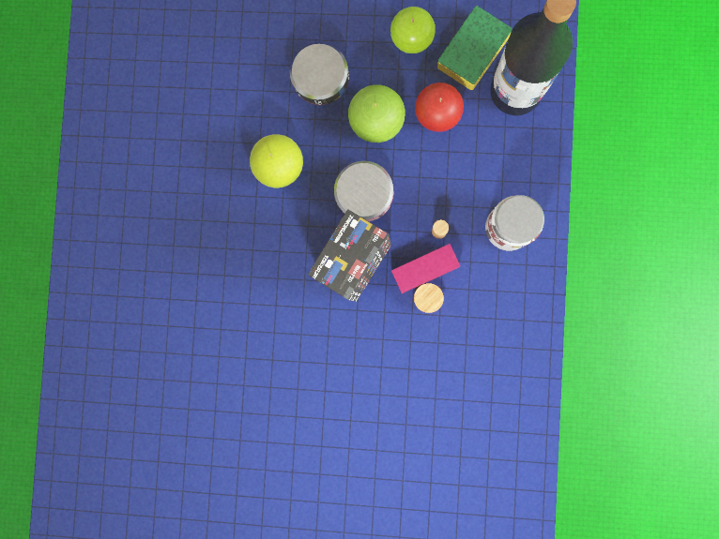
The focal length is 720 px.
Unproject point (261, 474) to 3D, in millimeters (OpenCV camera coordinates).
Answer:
(-143, 300, 1044)

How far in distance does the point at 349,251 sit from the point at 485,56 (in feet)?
1.197

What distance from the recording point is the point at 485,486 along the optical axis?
1.023 metres

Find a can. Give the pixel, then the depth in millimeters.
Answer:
(319, 73), 1036 millimeters

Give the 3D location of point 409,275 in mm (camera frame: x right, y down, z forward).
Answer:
(70, 8, 1005)

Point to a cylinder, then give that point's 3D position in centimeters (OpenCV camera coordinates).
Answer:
(439, 229), at (11.2, -5.6, 100.1)

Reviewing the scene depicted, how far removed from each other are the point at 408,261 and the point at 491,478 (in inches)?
13.10

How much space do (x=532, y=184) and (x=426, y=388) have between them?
1.096 ft

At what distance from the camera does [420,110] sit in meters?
1.007

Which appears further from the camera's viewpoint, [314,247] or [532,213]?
[314,247]

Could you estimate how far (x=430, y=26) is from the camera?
1015 mm

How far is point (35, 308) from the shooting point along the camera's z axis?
5.625ft

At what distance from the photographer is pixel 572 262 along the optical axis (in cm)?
164.1

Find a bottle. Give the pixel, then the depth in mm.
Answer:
[534, 55], 841 mm

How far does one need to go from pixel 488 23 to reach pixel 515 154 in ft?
0.620

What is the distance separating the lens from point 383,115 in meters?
0.989

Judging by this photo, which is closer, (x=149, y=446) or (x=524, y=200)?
(x=524, y=200)

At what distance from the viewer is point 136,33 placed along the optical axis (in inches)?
43.04

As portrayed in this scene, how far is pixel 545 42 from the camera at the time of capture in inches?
32.23

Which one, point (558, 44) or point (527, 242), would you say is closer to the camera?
point (558, 44)
